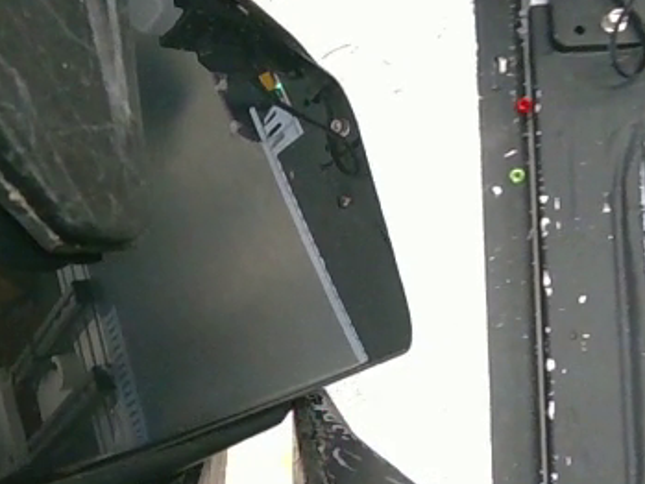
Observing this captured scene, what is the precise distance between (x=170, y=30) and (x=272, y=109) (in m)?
0.028

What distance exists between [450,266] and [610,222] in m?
0.097

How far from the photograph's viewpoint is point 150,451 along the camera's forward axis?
9.2cm

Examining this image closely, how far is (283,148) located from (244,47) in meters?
0.020

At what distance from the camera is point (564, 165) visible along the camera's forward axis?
45.0 cm

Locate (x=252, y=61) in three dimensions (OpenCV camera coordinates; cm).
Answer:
(-1.3, -3.3, 13.4)

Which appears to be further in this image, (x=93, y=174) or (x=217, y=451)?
(x=217, y=451)

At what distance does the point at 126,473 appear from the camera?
85 mm

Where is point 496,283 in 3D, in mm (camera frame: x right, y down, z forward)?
(104, 26, 444)

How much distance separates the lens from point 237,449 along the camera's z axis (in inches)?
16.92

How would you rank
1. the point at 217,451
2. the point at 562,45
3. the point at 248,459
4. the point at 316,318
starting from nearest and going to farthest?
the point at 217,451
the point at 316,318
the point at 248,459
the point at 562,45

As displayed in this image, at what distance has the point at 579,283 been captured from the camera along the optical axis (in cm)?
43.8

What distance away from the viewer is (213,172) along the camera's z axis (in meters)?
0.119

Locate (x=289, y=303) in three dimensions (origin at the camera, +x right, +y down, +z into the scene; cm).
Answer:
(-0.6, 1.1, 12.9)

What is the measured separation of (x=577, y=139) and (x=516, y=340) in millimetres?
127

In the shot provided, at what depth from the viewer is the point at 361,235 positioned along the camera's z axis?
156 millimetres

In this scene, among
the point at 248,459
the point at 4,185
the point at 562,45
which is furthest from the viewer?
the point at 562,45

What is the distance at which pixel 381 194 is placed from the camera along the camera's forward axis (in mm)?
456

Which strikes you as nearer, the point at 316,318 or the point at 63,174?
the point at 63,174

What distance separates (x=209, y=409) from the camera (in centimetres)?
10.4

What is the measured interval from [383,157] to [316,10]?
109mm

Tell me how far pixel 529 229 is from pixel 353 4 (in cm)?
18.4

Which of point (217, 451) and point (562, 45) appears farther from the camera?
point (562, 45)
